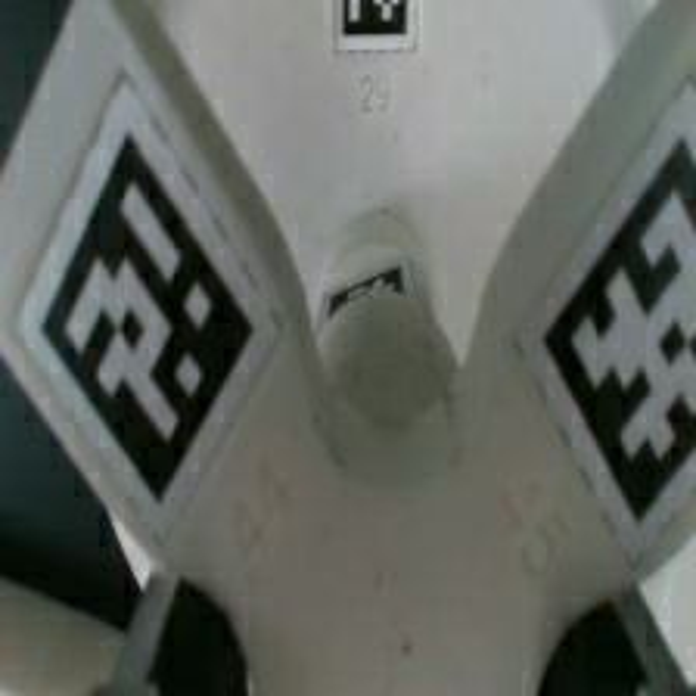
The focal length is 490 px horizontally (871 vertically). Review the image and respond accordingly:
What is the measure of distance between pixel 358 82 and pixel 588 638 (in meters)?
0.118

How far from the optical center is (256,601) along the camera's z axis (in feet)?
0.205

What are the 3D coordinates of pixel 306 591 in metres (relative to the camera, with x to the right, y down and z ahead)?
(-0.006, 0.018, 0.062)

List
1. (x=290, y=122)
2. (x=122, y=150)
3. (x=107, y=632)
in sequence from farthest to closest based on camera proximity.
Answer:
(x=107, y=632) → (x=290, y=122) → (x=122, y=150)

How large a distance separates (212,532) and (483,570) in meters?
0.033

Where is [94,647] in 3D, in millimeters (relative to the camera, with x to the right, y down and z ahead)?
(-101, 67, 192)

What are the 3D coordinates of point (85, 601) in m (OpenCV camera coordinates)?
(-0.110, 0.060, 0.202)

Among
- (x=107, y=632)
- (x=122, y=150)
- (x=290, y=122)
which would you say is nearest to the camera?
(x=122, y=150)

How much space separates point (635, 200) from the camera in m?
0.051

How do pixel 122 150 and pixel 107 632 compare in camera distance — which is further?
pixel 107 632

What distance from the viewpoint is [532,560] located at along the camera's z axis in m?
0.061

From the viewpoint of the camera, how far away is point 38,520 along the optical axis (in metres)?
0.195

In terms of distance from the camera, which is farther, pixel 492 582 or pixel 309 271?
pixel 309 271

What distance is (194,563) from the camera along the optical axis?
2.41 inches

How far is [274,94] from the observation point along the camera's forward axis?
5.65 inches

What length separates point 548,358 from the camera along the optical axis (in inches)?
2.16

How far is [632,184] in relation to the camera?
0.051 m

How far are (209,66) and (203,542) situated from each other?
10.3 centimetres

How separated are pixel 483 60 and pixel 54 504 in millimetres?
184

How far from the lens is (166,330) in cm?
5.4

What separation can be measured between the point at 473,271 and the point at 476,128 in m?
0.024

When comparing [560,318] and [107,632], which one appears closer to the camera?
[560,318]

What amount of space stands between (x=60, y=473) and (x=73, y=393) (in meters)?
0.160
